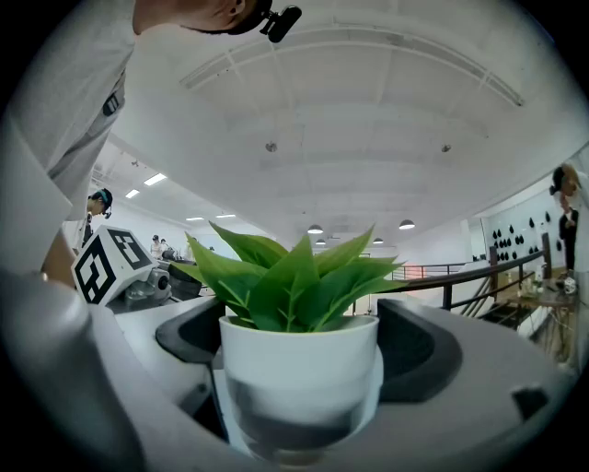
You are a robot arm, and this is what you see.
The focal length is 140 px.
I want the one farther from the camera, point [352, 196] or the white ceiling seen at [367, 119].
A: point [352, 196]
B: the white ceiling seen at [367, 119]

A

Compared with point [292, 238], is point [341, 203] closer to the camera?
A: Yes
B: No

A

Find the distance between point [228, 152] and the camera.
A: 1.06 m
B: 1.60 m
C: 2.41 m
D: 0.71 m

C

What depth does the camera see point [275, 129] at?
A: 2.36 m
B: 7.84 m
C: 1.30 m
D: 4.30 m

A

Tell me how far into the scene point [204, 174] sits, measured from the camera.
A: 2.03 m
B: 3.20 m

A

Is it more than 1.2 m from the camera to point [218, 178]?
A: No
B: Yes

B

